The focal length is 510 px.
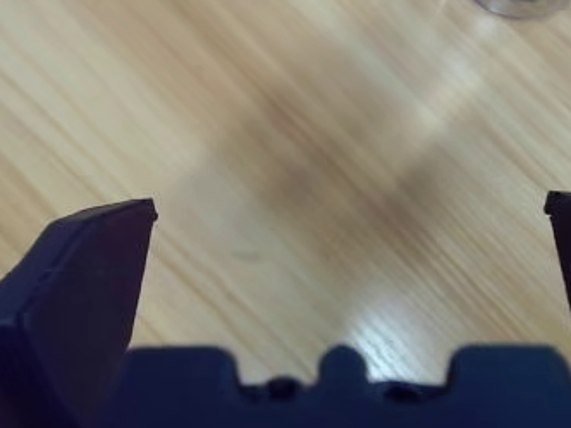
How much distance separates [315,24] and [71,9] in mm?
112

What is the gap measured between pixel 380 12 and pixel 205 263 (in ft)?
0.47

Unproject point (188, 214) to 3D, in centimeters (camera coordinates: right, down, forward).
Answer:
(-4.4, 0.0, 23.8)

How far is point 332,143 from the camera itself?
0.777 feet

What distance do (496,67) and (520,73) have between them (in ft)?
0.04

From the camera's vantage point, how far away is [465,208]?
23.0 cm

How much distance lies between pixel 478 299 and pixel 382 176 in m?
0.07

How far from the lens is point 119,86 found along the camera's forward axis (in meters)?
0.24

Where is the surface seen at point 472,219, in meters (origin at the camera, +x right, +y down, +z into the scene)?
(0.087, 0.002, 0.230)

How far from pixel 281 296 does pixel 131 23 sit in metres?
0.14

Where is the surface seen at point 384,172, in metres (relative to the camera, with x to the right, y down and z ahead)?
(0.046, -0.019, 0.234)

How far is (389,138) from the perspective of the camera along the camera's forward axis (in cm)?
23.5

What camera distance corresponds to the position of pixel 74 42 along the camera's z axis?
248mm

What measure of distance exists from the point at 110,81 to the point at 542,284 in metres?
0.22

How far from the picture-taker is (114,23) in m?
0.25

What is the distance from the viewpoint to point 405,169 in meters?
0.23

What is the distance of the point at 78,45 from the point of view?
0.25 metres

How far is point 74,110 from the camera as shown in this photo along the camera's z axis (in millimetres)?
245

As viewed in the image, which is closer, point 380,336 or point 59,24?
point 380,336
